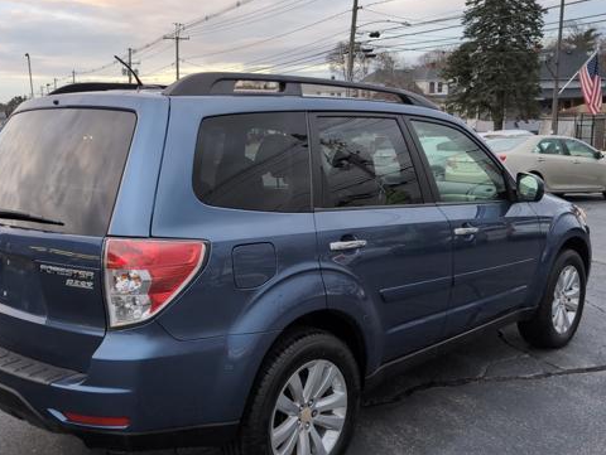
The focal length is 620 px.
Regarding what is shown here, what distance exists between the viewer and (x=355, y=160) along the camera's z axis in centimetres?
318

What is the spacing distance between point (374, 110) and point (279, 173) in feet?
2.82

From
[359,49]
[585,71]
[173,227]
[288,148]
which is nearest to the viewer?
[173,227]

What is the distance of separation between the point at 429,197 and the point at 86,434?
2195mm

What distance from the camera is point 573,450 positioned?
10.8ft

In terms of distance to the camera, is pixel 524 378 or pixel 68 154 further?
pixel 524 378

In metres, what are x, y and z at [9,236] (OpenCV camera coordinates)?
(-1.22, 0.04, 2.53)

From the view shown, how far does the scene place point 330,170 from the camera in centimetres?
301

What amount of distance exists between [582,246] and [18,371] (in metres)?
4.18

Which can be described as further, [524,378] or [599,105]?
[599,105]

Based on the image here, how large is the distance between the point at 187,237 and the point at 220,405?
68cm

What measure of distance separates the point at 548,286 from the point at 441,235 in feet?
4.94

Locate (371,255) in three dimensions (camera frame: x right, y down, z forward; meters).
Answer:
(0.33, 0.14, 3.01)

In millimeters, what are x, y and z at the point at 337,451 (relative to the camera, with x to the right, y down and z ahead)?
(168, 1088, 2948)

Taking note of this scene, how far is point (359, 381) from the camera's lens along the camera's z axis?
3023 millimetres

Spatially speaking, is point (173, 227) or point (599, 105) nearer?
point (173, 227)

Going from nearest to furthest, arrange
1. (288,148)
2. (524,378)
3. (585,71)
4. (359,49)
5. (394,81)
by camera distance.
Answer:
(288,148)
(524,378)
(585,71)
(359,49)
(394,81)

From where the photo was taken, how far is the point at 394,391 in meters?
3.99

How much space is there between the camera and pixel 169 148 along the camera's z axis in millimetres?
2399

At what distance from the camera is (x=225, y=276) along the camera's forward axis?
7.80 ft

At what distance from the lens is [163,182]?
2339mm

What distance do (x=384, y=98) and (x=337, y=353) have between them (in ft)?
5.07

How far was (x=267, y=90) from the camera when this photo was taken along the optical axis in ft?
9.83
